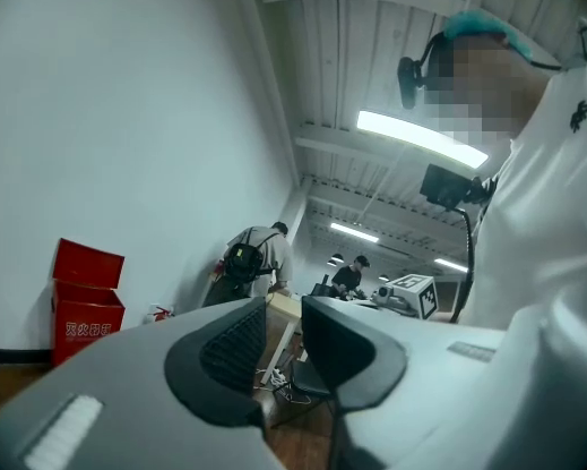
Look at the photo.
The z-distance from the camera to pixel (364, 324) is 6.8cm.
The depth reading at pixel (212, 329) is 6.5cm.
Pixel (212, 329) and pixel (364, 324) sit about 6.5cm from each other.
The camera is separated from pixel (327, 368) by 8.3cm.
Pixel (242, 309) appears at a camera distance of 8.7cm.
